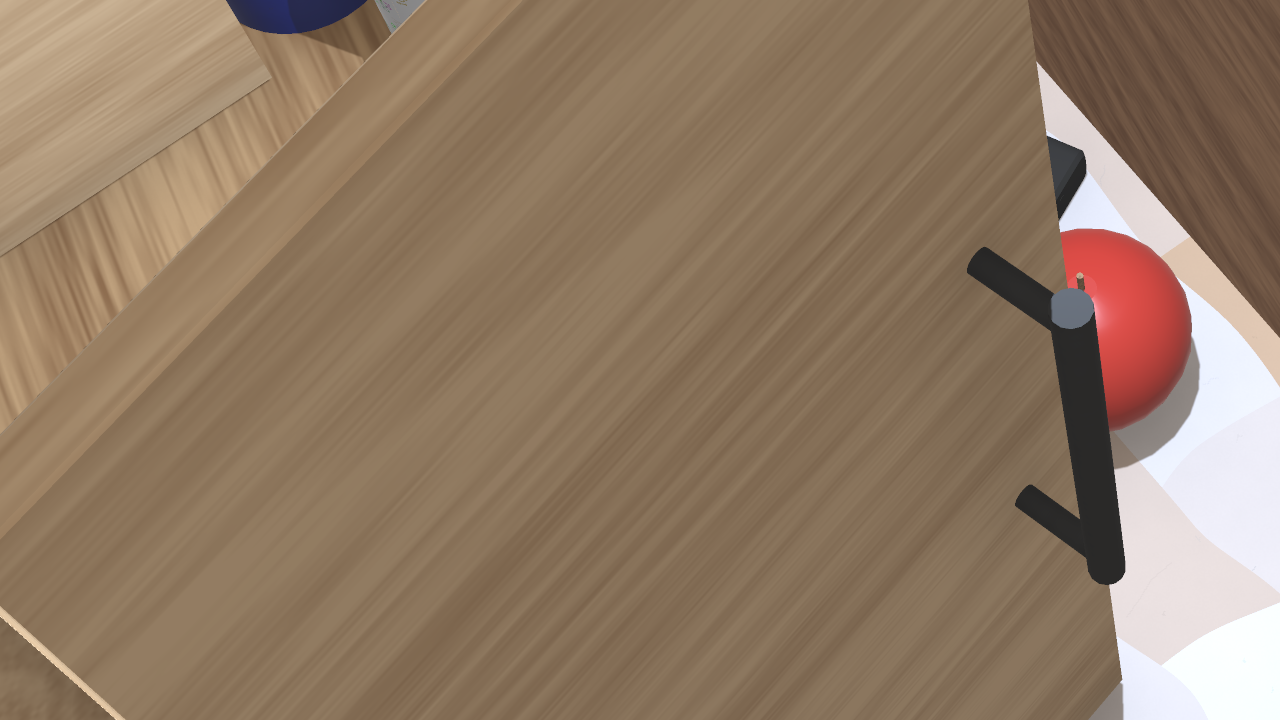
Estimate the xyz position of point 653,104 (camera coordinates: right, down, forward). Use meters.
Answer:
(0.003, -0.048, 0.536)

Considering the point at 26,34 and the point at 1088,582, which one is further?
the point at 26,34

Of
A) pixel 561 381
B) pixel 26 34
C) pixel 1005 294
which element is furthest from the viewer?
pixel 26 34

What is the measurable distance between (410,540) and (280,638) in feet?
0.111

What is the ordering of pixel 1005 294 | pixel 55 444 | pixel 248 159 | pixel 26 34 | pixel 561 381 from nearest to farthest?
pixel 55 444 < pixel 561 381 < pixel 1005 294 < pixel 26 34 < pixel 248 159

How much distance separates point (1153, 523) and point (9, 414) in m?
0.469

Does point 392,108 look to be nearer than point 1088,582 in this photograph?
Yes

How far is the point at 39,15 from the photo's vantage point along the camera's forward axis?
3.677 ft

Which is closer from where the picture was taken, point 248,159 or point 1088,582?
point 1088,582

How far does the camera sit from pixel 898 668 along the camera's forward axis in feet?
2.752

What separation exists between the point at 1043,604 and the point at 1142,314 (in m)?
0.163

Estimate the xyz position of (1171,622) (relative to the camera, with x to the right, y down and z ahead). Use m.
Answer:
(0.195, 0.096, 1.051)

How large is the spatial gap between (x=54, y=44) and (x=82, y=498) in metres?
0.701

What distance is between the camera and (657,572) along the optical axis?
664 mm

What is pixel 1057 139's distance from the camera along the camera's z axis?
3.760 ft

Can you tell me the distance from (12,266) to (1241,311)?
51.2cm

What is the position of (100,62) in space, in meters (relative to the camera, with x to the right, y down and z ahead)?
(-0.218, -0.120, 1.161)

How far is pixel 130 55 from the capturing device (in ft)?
3.834

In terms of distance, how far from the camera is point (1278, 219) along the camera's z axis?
205.8 centimetres

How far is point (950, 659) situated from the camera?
2.861ft

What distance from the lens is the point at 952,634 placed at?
2.819ft

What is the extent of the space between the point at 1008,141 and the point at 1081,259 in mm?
377

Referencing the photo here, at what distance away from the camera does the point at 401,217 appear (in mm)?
492
